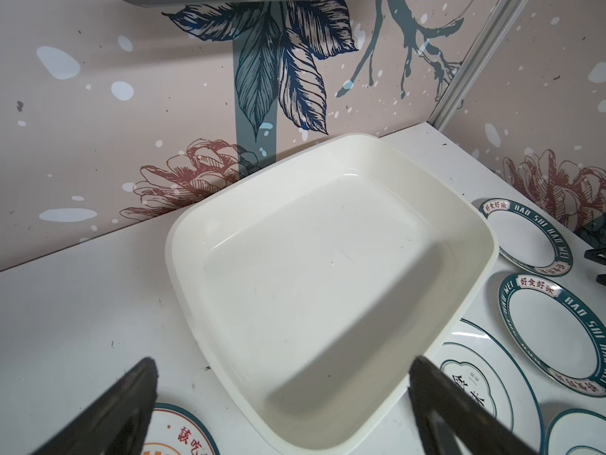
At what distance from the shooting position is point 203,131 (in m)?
0.40

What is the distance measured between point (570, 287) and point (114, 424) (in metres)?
0.72

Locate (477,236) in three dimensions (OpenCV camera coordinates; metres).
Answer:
(0.290, 0.014, 0.454)

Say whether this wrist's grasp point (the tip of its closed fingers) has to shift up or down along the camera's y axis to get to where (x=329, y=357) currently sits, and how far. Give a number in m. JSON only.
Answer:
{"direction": "down", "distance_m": 0.118}

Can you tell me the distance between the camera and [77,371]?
29.5cm

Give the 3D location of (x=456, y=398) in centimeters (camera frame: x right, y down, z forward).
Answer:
(4.3, 4.5, 7.7)

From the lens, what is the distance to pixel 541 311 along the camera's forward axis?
0.48 m

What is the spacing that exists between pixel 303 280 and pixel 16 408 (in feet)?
1.22

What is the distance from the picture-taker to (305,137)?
1.820ft

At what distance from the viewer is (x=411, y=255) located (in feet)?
1.61

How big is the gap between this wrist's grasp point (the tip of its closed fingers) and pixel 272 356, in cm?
27.5

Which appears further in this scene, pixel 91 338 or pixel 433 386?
pixel 91 338

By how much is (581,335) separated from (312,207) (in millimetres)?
494

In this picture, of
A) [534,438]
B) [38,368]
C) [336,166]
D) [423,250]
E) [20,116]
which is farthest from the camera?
[336,166]

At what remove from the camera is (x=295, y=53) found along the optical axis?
40.9 centimetres

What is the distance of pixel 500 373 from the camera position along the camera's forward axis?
1.306 feet

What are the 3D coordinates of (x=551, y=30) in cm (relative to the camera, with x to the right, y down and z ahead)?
(52.0, -38.8, 57.5)

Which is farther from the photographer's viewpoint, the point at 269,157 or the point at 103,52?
the point at 269,157

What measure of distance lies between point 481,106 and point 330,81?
19.37 inches

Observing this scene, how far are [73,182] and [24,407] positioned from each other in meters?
0.26

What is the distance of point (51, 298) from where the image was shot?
1.087 ft

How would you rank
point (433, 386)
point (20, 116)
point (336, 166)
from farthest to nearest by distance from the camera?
point (336, 166)
point (20, 116)
point (433, 386)

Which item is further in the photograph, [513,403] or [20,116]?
[513,403]

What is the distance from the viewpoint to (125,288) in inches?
14.13

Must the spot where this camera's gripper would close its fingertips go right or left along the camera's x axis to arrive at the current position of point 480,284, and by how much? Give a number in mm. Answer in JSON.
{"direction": "right", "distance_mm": 251}

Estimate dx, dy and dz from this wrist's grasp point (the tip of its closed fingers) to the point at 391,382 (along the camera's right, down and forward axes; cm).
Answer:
(10.5, 11.2, 20.2)

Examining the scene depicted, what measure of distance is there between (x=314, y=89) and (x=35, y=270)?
0.53 metres
